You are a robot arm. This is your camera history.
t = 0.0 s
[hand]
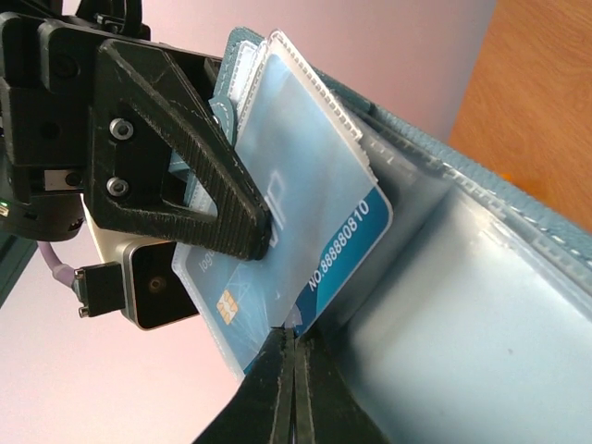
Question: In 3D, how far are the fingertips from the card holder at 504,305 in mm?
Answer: Around 51 mm

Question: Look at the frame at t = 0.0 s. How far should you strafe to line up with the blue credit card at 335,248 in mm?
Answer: 9 mm to the right

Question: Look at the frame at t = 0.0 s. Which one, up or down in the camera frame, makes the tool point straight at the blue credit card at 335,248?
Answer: Up

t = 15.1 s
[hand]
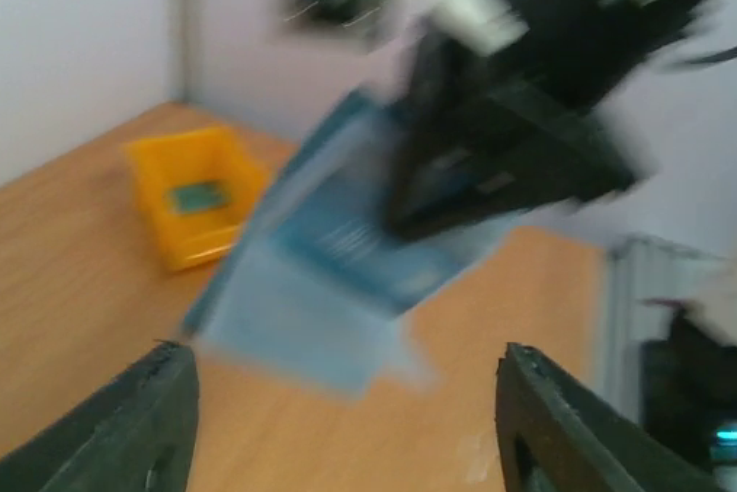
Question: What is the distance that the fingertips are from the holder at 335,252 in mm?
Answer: Around 167 mm

